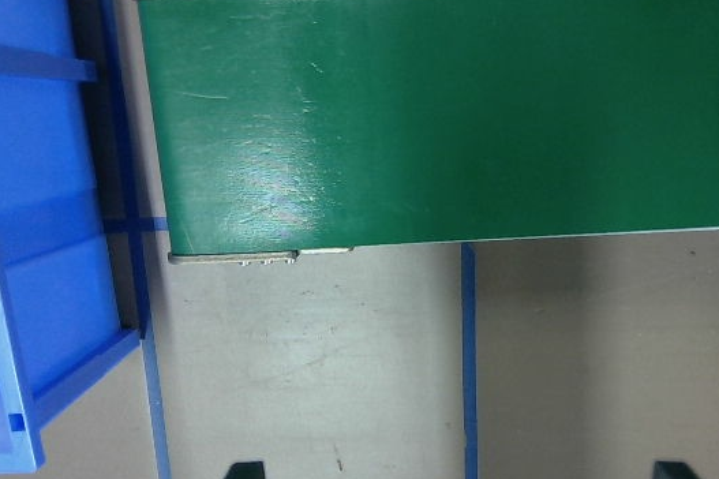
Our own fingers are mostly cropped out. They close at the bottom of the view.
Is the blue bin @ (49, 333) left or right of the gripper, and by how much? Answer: 0.233 meters left
